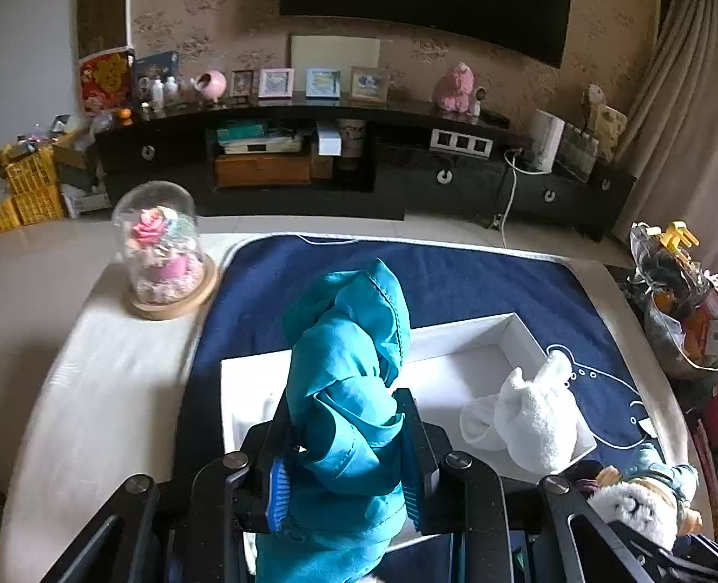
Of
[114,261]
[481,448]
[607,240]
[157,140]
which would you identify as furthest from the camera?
[607,240]

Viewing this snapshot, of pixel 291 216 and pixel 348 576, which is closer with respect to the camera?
pixel 348 576

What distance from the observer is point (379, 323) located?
4.31 inches

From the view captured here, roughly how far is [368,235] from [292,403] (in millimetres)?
1102

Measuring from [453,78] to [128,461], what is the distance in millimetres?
1378

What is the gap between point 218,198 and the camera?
115.1 centimetres

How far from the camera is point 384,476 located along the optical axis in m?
0.087

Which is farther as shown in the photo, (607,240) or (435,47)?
(607,240)

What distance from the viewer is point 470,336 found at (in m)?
0.333

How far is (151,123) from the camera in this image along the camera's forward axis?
91.7cm

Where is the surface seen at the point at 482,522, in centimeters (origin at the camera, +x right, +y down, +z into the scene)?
(2.6, 4.6, 5.2)

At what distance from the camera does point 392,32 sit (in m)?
1.114

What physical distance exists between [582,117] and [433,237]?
1.138 metres

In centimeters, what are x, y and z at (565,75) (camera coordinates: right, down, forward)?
(104.4, -110.7, 117.7)

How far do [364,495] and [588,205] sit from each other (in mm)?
1644

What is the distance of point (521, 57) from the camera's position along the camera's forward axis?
115.1 centimetres

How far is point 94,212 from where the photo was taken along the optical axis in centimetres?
125.5

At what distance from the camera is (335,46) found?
114.2 centimetres

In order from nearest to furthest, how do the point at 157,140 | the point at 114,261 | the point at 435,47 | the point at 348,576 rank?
the point at 348,576
the point at 114,261
the point at 157,140
the point at 435,47

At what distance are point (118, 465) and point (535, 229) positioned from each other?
159.4 centimetres

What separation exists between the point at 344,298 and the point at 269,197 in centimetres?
116.0

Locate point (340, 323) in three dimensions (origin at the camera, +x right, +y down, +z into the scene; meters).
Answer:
(-0.006, 0.010, 0.105)
